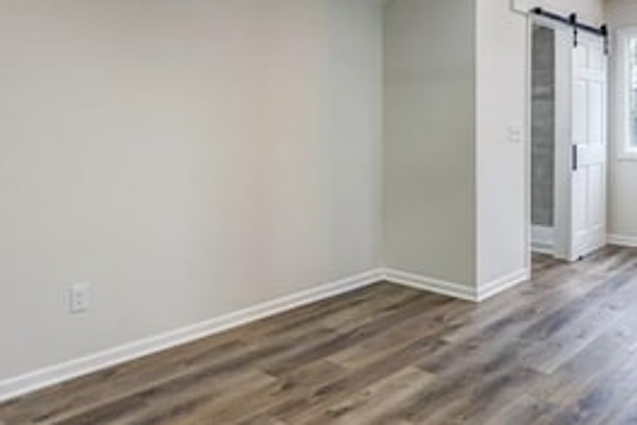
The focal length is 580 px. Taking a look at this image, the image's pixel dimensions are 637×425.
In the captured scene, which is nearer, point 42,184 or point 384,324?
point 42,184

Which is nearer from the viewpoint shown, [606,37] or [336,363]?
[336,363]

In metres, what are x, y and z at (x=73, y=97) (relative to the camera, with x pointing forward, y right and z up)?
(3.10, -1.33, 0.64)

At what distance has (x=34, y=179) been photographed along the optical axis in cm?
303

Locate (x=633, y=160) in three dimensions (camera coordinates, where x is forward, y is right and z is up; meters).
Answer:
(5.97, 3.28, 0.58)

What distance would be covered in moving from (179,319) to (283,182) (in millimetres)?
1164

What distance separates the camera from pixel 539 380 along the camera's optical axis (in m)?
3.19

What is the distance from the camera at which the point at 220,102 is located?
3773mm

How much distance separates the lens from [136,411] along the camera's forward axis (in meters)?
2.93

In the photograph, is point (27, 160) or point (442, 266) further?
point (442, 266)

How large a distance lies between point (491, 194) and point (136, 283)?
261 centimetres

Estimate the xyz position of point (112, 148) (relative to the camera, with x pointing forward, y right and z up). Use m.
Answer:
(3.30, -1.17, 0.39)

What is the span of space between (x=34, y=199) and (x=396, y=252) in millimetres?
2859

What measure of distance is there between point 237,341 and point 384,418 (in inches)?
48.3

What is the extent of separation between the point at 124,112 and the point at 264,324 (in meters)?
1.67

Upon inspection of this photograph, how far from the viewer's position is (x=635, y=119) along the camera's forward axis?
598cm

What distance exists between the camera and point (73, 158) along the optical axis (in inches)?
124

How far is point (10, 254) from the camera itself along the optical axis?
9.84 ft

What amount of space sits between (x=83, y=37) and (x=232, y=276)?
1.79 metres

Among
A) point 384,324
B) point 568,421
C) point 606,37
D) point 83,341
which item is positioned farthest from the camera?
point 606,37

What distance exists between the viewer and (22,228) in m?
3.02

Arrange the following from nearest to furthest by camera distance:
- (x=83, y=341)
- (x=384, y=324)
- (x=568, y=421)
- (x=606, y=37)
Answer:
(x=568, y=421) → (x=83, y=341) → (x=384, y=324) → (x=606, y=37)

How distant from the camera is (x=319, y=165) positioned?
4.44m
